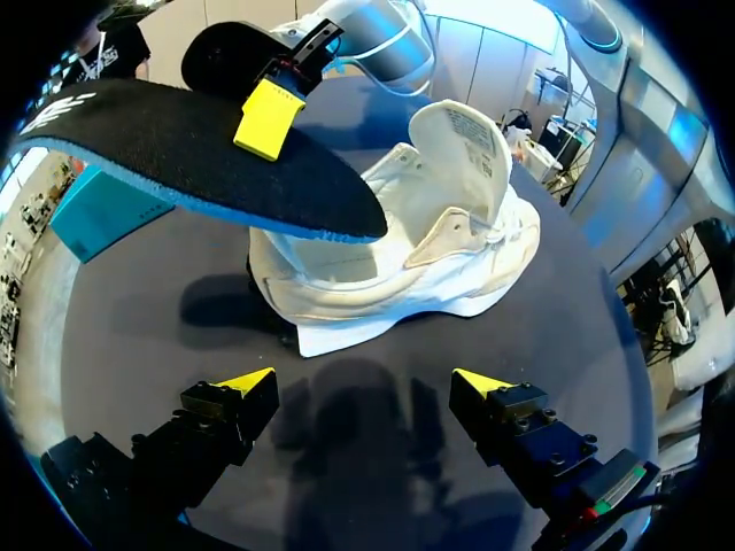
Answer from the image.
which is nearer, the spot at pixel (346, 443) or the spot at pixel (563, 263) spot at pixel (346, 443)
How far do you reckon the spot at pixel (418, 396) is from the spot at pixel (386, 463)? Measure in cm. 6.2
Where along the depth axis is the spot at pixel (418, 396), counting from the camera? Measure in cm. 17.9
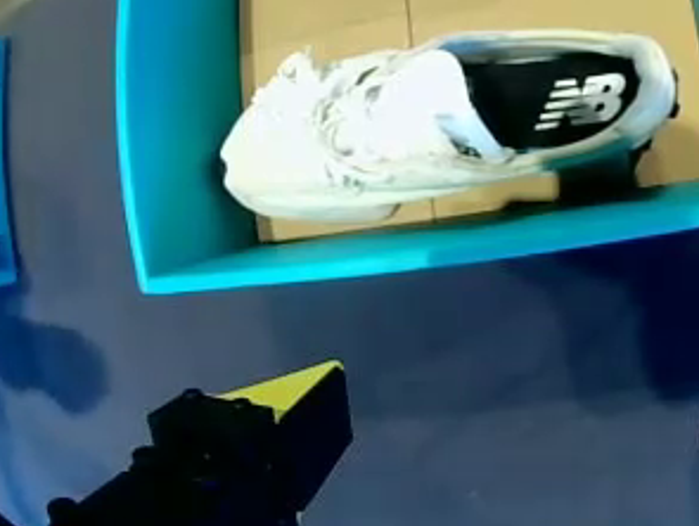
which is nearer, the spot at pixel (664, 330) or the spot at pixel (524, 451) spot at pixel (664, 330)
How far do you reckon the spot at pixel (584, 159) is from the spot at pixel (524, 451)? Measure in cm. 24.8
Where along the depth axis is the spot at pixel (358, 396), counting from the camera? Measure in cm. 40.2
